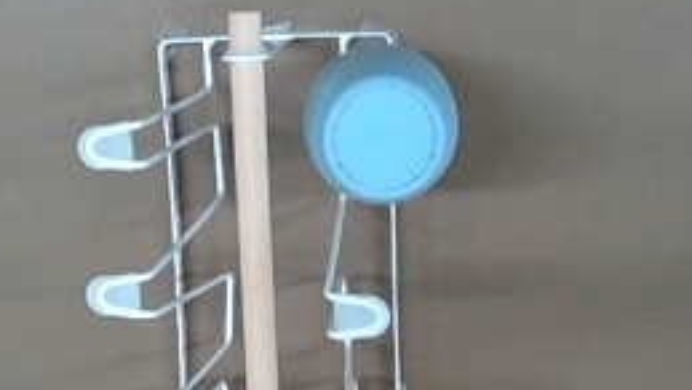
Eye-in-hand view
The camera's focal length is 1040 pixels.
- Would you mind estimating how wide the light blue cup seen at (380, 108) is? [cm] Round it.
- 7 centimeters
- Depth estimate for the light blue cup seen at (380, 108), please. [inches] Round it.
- 17 inches
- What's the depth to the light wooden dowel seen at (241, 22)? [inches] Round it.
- 16 inches
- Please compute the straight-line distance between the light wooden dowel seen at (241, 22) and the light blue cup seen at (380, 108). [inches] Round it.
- 3 inches
